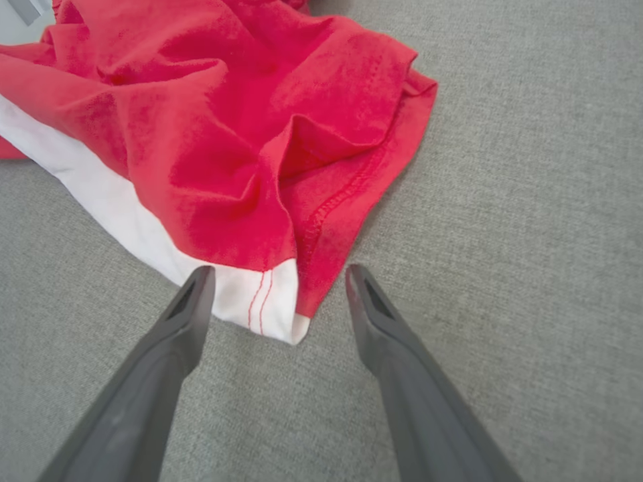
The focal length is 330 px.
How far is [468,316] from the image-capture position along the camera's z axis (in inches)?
4.62

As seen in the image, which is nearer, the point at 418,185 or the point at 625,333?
the point at 625,333

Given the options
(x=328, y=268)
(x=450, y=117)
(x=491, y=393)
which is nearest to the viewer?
(x=491, y=393)

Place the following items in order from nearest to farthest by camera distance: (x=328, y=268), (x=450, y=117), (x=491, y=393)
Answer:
(x=491, y=393), (x=328, y=268), (x=450, y=117)

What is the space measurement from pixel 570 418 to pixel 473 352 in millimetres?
31

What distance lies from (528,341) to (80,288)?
0.198 meters

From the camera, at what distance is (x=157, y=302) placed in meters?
0.144

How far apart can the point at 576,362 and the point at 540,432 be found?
25 mm

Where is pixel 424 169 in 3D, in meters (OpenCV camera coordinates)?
(0.046, -0.032, 0.157)

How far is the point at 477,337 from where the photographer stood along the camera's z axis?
113mm

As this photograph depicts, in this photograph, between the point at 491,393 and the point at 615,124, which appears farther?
the point at 615,124

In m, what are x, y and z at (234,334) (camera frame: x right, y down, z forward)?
(-0.037, 0.040, 0.134)

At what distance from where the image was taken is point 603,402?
0.315 ft

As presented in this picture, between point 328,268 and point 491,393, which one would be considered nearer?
point 491,393

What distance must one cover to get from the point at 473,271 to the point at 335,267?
0.167 feet

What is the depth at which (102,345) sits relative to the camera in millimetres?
140

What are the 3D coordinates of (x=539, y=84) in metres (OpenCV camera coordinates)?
(0.106, -0.076, 0.174)

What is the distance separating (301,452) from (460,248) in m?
0.095

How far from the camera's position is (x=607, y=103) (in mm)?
159

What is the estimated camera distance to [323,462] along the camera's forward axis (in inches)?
4.04

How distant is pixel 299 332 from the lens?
0.126m

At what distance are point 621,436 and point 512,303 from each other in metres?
0.046

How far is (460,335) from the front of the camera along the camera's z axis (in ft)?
0.376
